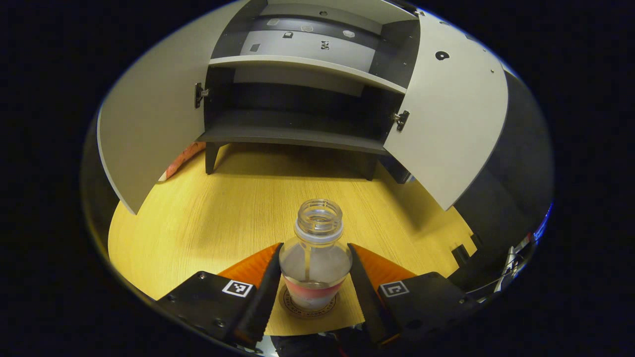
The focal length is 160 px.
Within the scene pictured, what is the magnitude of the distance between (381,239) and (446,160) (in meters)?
0.202

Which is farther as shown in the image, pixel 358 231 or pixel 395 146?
pixel 395 146

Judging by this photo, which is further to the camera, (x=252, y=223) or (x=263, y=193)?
(x=263, y=193)

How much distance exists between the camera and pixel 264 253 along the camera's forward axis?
123 millimetres

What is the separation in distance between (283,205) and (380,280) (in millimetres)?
247

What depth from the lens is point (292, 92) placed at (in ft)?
1.464

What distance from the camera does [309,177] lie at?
0.380m

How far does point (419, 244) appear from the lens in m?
0.264

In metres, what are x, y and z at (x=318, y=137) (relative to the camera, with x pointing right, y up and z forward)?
(0.003, 0.104, 0.316)

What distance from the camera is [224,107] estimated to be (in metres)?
0.378

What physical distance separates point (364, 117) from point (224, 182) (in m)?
0.462

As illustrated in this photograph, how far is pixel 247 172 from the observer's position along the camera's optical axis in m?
0.357

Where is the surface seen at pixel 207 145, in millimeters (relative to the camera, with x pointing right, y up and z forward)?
(-249, 92, 291)

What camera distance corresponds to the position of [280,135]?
0.290m

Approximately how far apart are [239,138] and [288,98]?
0.296 metres

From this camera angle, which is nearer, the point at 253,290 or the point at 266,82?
the point at 253,290

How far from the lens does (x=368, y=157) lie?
0.395 metres

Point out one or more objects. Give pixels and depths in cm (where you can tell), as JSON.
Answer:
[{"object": "coaster", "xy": [309, 313]}, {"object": "bottle", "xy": [315, 258], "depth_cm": 10.2}, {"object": "yellow wooden table", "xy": [223, 218], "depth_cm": 24.6}]
